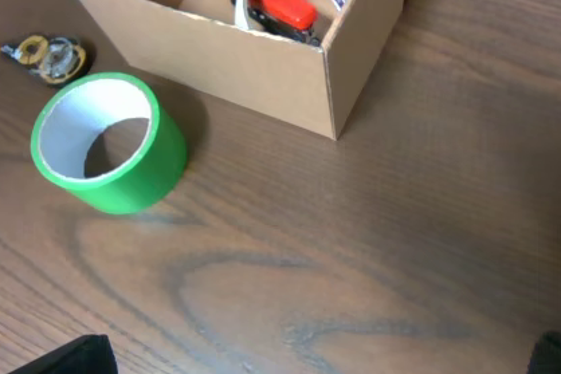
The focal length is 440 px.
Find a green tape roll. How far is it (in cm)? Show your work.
Position in the image: (104, 99)
Opposite edges: (58, 93), (162, 197)
Apparent size = sqrt((162 - 58)^2 + (197 - 93)^2) = 147 px
Physical size ≈ 10.0 cm
Depth = focal length * physical size / apparent size = 440 * 10.0 / 147 = 29.9 cm
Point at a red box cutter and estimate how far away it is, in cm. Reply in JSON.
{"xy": [286, 6], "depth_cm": 31.7}
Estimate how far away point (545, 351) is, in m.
0.09
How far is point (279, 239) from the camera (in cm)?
30.0
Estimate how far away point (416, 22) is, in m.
0.35
